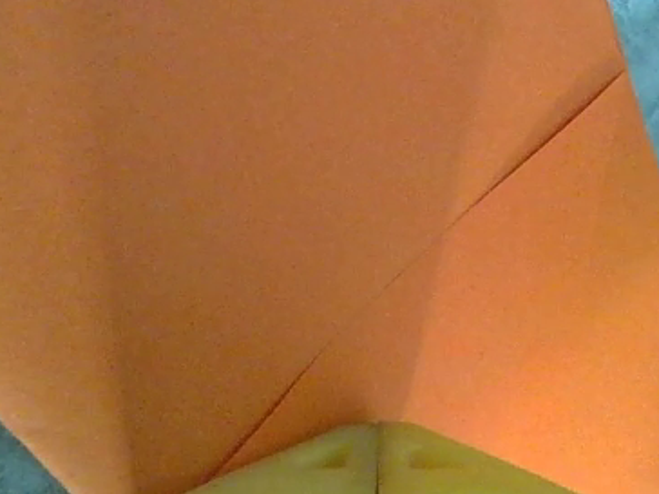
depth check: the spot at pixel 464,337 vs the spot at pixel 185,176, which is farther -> the spot at pixel 464,337
